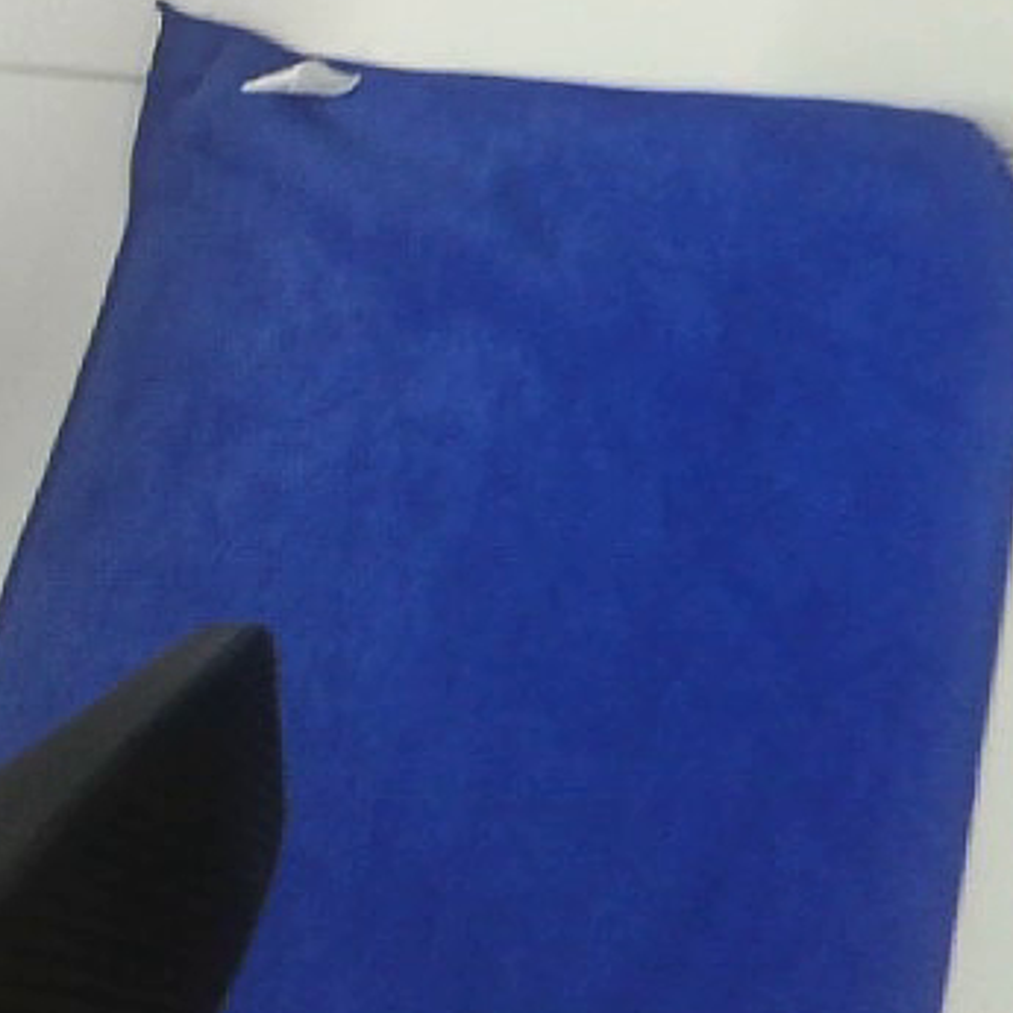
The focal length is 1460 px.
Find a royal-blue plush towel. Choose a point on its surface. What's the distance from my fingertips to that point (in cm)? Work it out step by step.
Where the fingertips would meet: pixel (730, 730), depth ~ 12.0 cm
Royal-blue plush towel: pixel (588, 415), depth ~ 48.4 cm
Ahead = object depth - fingertip depth = 48.4 - 12.0 = 36.4 cm
Right of the fingertips ~ -4.6 cm
Down from the fingertips ~ -0.9 cm
Total distance = sqrt(ahead**2 + right**2 + down**2) = sqrt(36.4**2 + (-4.6)**2 + (-0.9)**2) = 36.7 cm
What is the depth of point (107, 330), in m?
0.53
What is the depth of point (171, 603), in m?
0.49
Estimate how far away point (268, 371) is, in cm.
51.0
